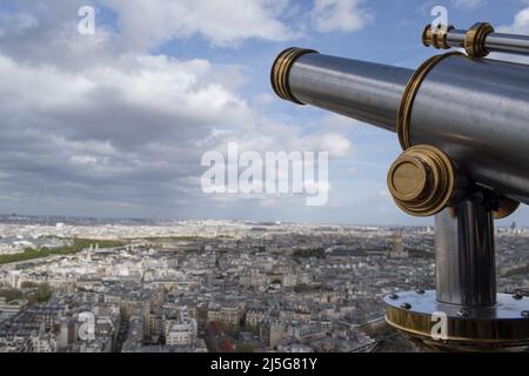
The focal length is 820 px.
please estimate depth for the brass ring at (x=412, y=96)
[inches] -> roughly 42.5 inches
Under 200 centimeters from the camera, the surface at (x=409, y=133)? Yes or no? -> yes
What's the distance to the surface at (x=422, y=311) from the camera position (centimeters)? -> roughly 105.9 centimeters
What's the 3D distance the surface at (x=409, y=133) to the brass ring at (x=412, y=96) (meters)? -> roughly 0.049 meters
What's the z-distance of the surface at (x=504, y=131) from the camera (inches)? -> roughly 37.7 inches
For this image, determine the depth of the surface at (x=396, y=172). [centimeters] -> roughly 103.8 centimeters
